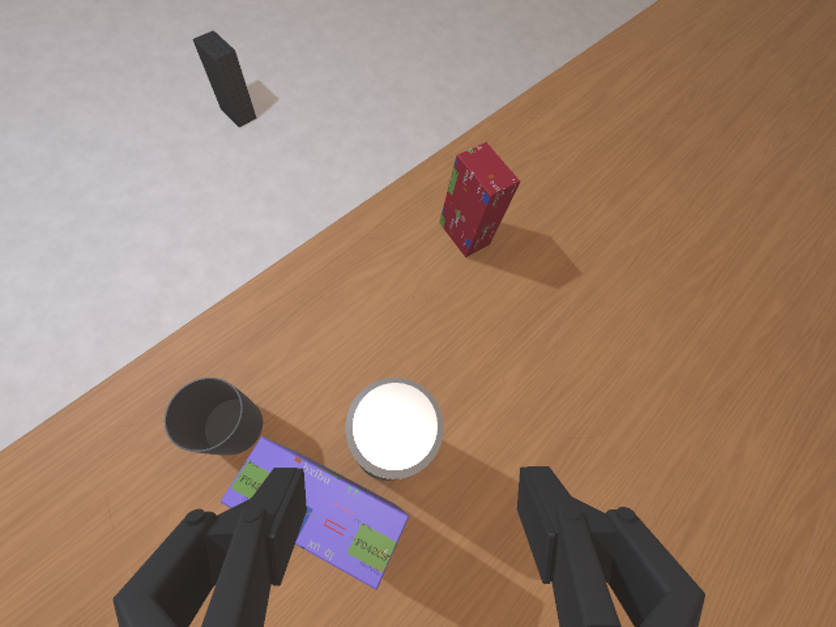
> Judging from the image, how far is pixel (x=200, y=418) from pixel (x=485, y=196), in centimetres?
about 29.0 cm
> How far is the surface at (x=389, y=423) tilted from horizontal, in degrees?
about 0 deg
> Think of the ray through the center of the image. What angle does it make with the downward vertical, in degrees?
about 24 deg
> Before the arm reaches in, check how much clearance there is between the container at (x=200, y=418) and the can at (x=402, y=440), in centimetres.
about 7.5 cm
